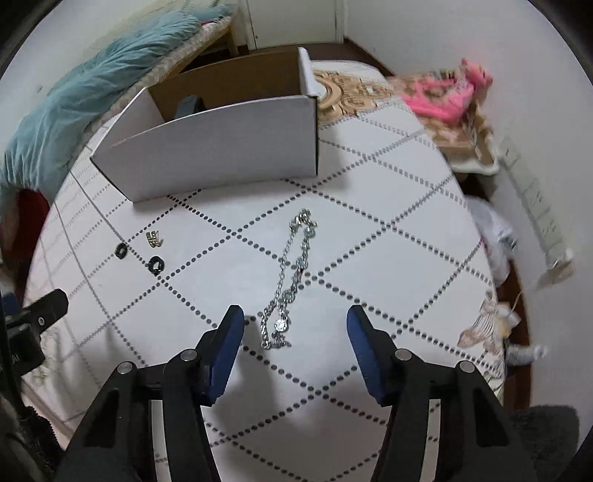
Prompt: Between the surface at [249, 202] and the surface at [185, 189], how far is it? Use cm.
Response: about 6.3 centimeters

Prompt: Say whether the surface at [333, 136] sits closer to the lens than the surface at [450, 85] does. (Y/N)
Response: Y

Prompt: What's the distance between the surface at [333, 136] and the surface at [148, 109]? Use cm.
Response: about 20.6 centimeters

